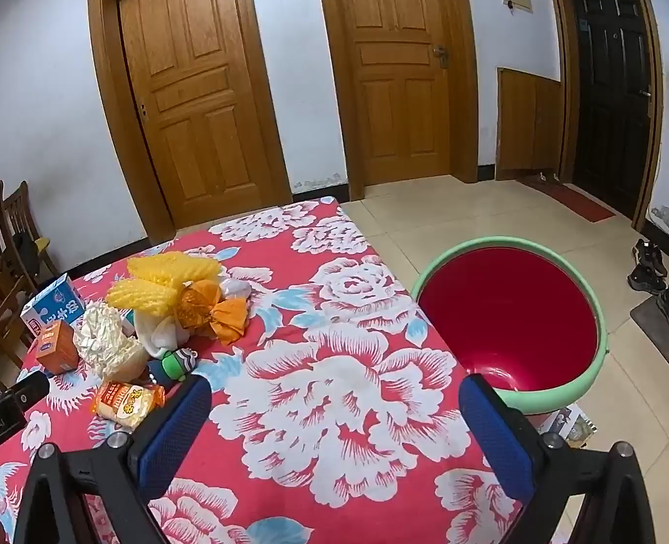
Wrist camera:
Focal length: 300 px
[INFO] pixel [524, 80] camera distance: 153 cm
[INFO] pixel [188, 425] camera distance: 8 cm
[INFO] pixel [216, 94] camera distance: 153 cm
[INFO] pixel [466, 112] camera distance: 172 cm
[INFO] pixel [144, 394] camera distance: 19 cm
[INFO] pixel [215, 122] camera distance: 163 cm
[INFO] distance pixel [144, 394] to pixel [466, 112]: 221 cm
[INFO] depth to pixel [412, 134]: 193 cm
